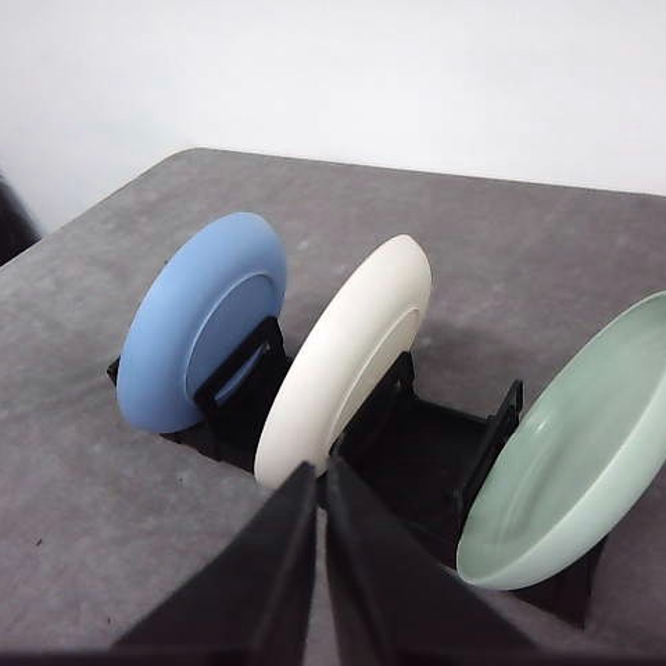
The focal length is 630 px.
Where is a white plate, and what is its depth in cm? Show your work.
Location: (348, 358)
Edges: (258, 481), (423, 251)
Size in the image = √((423 − 258)² + (481 − 251)²) = 283 px
Real size ≈ 17.8 cm
Depth = focal length × real size / size in the image = 630 × 17.8 / 283 = 39.6 cm
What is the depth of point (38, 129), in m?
1.458
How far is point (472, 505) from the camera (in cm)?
42.3
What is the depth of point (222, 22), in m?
0.906
